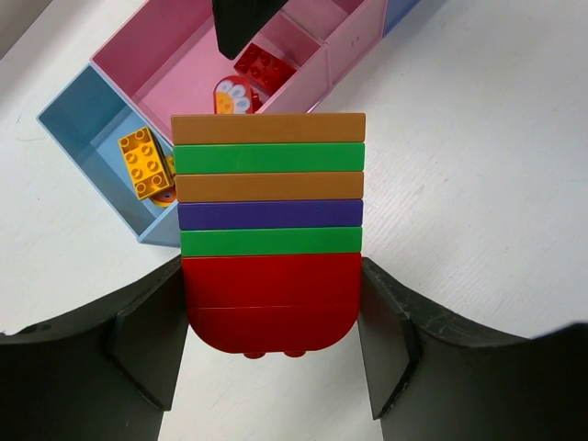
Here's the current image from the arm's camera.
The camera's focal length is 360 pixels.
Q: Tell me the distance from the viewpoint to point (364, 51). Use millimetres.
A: 359
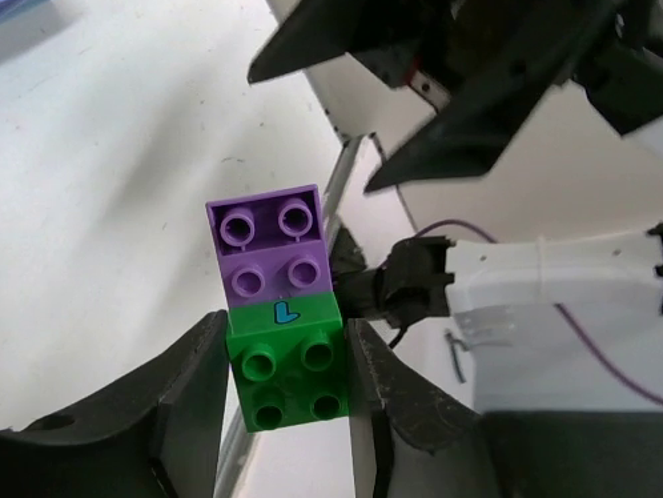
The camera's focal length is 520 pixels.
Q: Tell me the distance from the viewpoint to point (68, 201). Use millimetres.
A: 344
